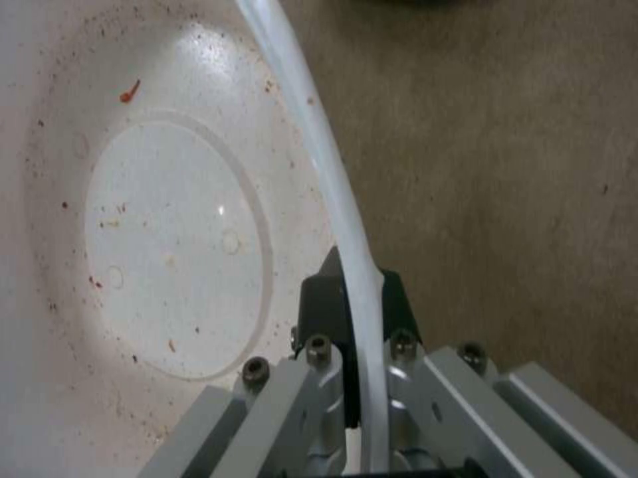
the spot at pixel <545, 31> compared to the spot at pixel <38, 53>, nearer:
The spot at pixel <38, 53>
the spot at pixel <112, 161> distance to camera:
17 centimetres
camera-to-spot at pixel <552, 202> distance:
61 centimetres
